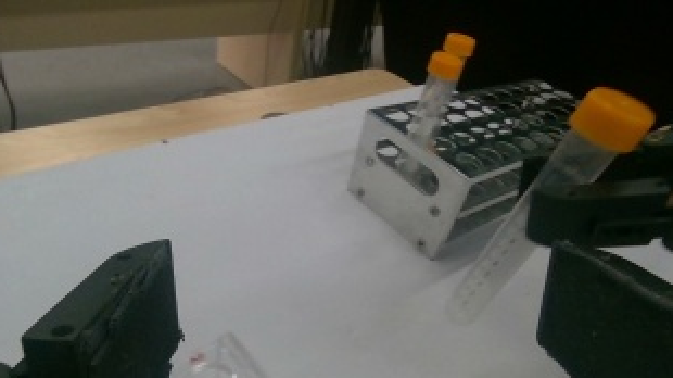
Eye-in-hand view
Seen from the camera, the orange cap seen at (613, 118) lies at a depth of 141 millimetres.
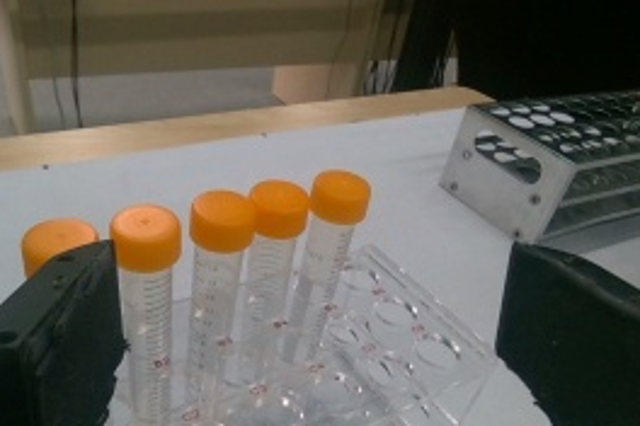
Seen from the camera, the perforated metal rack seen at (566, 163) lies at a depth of 352 millimetres.
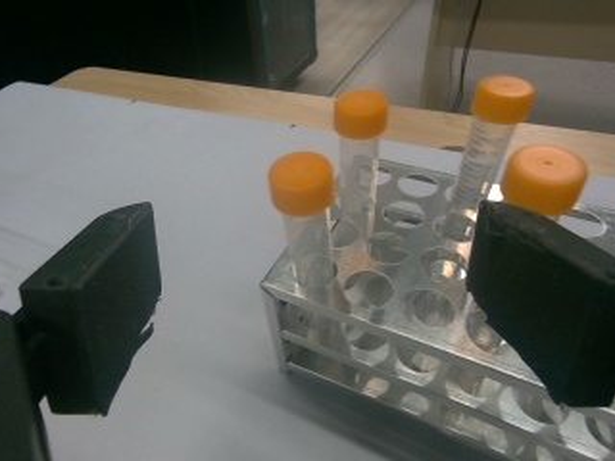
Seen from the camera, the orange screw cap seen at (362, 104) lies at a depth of 159 millimetres.
